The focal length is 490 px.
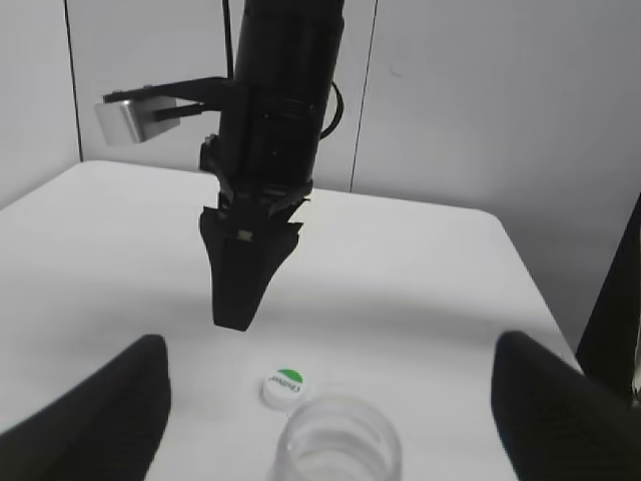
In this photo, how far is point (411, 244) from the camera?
58.6 cm

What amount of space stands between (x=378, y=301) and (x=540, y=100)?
0.388 m

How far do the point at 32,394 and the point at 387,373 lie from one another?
254 millimetres

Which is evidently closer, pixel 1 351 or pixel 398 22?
pixel 1 351

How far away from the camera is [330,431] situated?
1.093ft

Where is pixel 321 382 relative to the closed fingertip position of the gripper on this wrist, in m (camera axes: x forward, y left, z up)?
(0.254, 0.002, -0.084)

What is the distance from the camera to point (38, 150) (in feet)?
2.157

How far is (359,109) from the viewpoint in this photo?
0.695 m

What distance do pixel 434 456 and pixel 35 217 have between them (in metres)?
0.485

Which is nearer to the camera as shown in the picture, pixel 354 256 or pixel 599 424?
pixel 599 424

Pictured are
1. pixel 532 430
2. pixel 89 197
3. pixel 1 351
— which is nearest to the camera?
pixel 532 430

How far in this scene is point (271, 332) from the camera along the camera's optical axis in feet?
1.379

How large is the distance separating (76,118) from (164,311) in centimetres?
44.4

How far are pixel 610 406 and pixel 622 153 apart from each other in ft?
2.338

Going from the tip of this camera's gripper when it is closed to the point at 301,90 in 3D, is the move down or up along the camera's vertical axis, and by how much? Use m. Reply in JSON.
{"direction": "up", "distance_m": 0.112}

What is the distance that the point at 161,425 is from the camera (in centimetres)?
11.4

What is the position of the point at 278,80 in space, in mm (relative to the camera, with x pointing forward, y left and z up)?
(279, 23, 81)

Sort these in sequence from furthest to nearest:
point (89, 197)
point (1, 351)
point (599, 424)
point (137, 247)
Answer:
point (89, 197)
point (137, 247)
point (1, 351)
point (599, 424)

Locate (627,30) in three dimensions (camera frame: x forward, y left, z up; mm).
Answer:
(618, -382, 241)

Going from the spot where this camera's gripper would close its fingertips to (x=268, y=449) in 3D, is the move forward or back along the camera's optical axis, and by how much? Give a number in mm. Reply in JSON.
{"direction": "forward", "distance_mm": 199}

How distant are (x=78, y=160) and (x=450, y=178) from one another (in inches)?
22.11

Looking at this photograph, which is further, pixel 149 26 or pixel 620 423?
pixel 149 26

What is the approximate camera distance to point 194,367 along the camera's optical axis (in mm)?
378

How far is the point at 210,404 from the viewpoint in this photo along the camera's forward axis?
0.346 meters

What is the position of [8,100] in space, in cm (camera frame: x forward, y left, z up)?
(58.6, 36.8, 14.5)

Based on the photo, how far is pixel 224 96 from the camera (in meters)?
0.277

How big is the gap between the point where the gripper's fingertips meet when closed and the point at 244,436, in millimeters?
236
